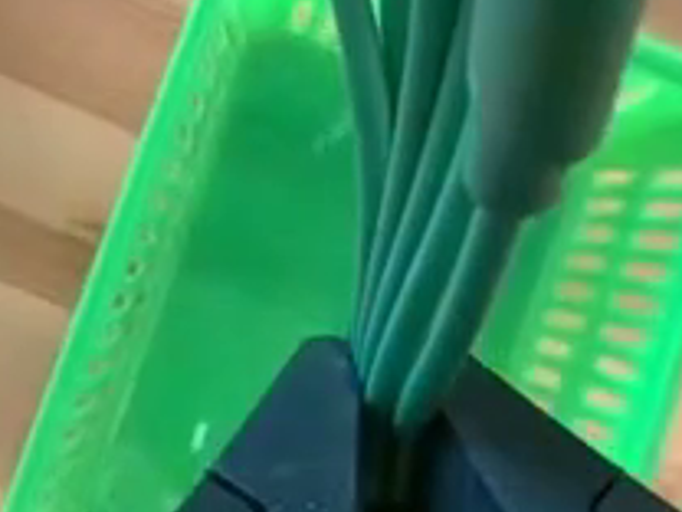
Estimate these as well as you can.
Distance between the green basket seen at column 204, row 362 and the point at column 1, row 241 please
In mm, please. A rough figure will do.
Answer: 55
how far away is the point at column 332, row 369 from the camera in this shot
In mm, please. A rough figure will do.
Answer: 96
Estimate depth: the point at column 103, row 159. In mm, please. A rough figure will do.
Answer: 248
Which of the point at column 300, row 283 and the point at column 647, row 425 is at the front, depth-wise?
Answer: point at column 647, row 425
For this image, determine the depth of the green basket seen at column 204, row 362. In mm, please. A rough figure will do.
Answer: 252
